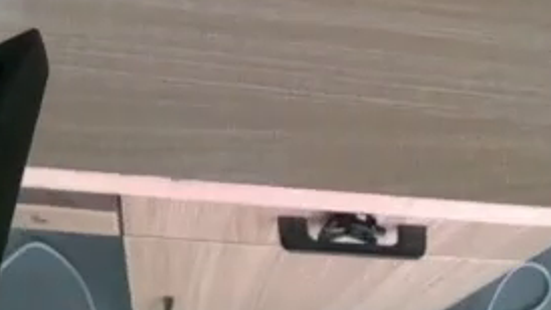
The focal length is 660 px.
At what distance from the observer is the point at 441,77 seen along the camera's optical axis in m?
0.46

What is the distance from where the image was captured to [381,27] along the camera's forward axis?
0.47 m

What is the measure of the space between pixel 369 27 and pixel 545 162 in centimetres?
15.0

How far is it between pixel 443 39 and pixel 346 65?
0.271ft

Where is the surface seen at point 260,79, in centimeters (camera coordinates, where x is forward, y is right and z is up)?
(43.0, -1.0, 5.0)

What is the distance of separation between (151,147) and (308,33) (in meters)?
0.14

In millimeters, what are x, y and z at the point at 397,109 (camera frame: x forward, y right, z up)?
(441, 81, 31)

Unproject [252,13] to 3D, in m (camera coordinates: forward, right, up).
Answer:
(0.453, -0.016, 0.100)

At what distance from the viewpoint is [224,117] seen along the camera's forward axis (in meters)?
0.41

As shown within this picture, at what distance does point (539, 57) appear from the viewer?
492 mm

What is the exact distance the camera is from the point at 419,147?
433mm

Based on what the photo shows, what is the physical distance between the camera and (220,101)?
417 mm

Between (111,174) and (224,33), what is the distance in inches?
4.97

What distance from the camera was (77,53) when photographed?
411 millimetres

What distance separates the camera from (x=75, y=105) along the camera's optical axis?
0.40 metres

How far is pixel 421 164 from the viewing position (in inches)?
16.86

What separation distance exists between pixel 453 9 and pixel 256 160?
20.6 cm
